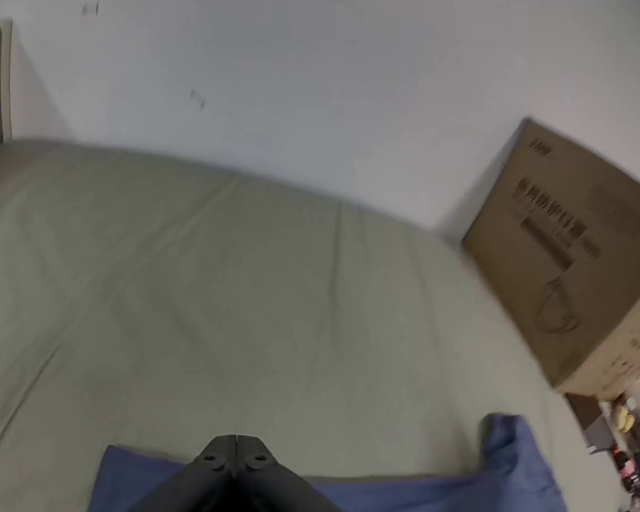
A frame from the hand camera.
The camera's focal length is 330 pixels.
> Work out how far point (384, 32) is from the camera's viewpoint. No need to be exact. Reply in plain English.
From where the picture was taken, point (384, 32) is about 716 mm away.
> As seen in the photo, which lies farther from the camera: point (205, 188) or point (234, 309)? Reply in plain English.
In this photo, of point (205, 188) and point (234, 309), the more distant one is point (205, 188).
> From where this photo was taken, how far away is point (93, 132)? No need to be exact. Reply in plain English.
The depth of point (93, 132) is 721 mm.
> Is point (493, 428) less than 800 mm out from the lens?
yes
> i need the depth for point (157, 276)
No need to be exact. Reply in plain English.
The camera is separated from point (157, 276) by 402 mm.
